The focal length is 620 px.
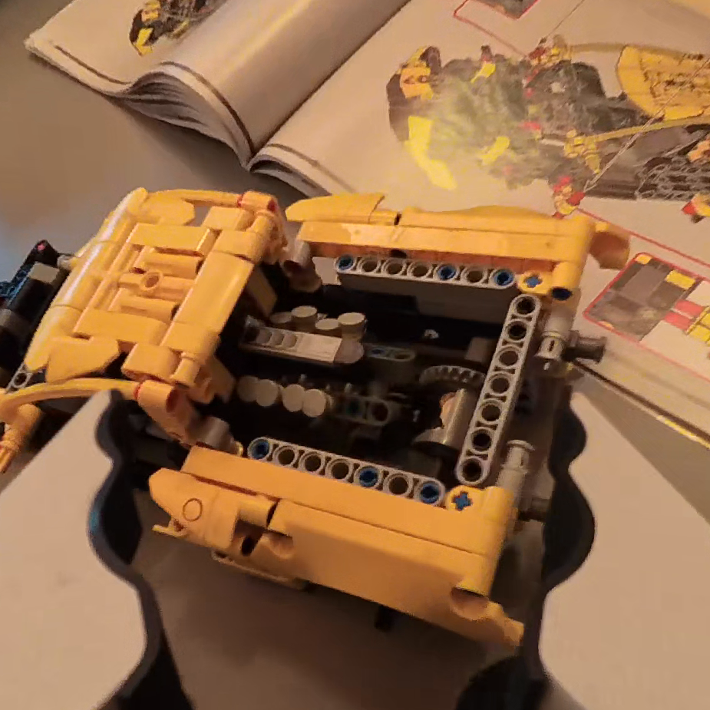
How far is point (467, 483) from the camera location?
139mm

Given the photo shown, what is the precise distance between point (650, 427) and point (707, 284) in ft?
0.173

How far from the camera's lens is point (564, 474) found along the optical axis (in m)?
0.101

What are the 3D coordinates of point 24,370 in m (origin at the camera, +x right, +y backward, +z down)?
(-0.104, -0.195, 0.007)

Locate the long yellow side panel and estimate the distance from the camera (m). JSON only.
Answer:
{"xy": [353, 543], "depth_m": 0.136}

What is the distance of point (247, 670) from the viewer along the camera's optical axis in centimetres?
17.2

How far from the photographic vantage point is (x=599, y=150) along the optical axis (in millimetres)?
244

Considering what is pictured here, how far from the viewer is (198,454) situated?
0.532 ft

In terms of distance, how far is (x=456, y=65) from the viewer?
26.8 cm

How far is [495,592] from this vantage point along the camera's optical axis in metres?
0.165

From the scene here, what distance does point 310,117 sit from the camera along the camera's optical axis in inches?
10.81

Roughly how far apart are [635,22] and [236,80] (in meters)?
0.161

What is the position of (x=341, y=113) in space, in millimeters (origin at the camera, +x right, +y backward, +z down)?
(-5, -269, -93)
